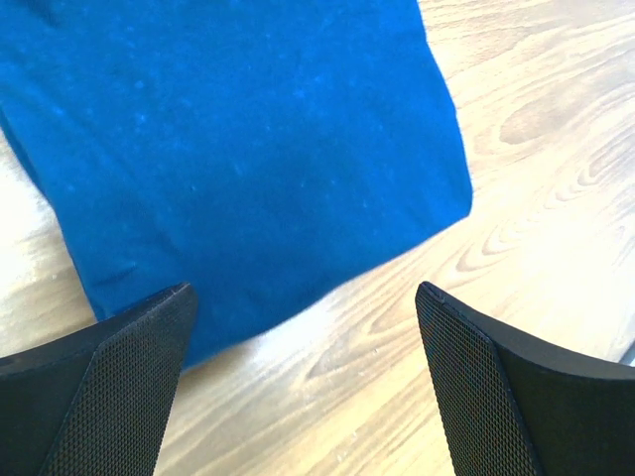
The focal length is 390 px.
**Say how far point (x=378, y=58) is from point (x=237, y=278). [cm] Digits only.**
13.9

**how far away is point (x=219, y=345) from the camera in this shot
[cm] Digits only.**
15.7

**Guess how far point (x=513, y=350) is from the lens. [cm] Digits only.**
8.0

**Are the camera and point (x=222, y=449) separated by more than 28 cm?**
No.

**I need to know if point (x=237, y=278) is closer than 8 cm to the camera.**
No.

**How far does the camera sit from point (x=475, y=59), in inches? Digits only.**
10.8

